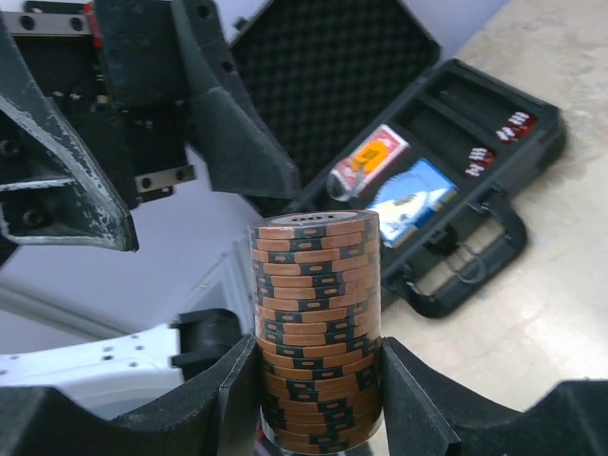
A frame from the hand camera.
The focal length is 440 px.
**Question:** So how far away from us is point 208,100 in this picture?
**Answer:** Approximately 21.8 cm.

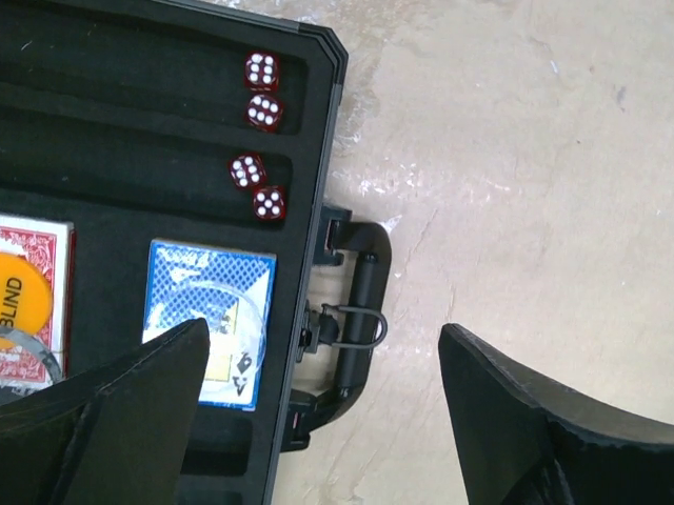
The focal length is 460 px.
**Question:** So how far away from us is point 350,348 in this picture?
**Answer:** Approximately 29.9 cm.

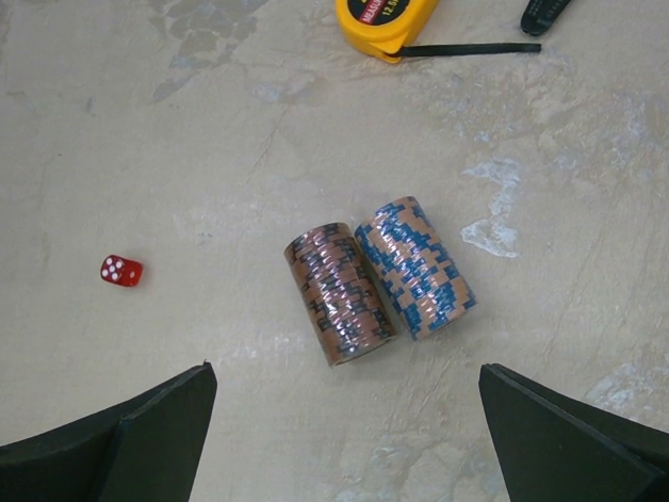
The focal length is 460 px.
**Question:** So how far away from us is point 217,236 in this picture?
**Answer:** Approximately 30.3 cm.

